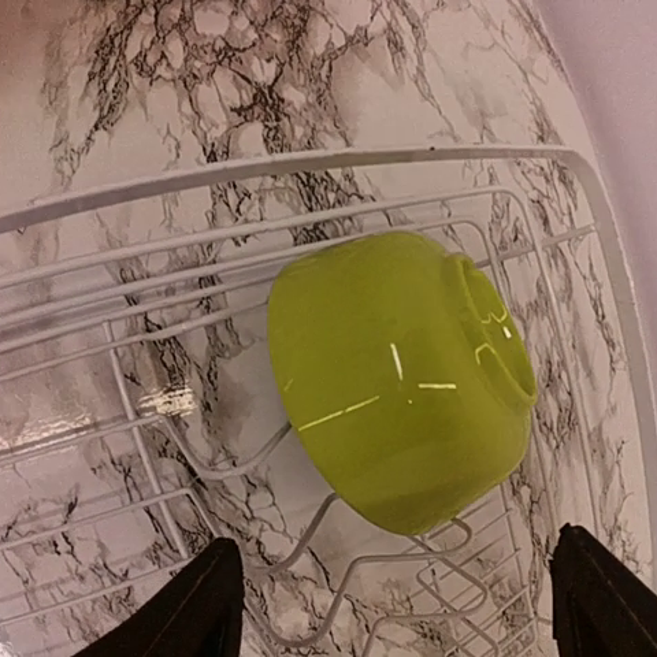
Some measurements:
Operator: Of right or left, which half of the picture contains the part of the rack at x=481, y=608?
Robot: Right
Operator: To slide the rack at x=481, y=608 toward the centre of the photo, which side of it should you push on, left or right?
Robot: Right
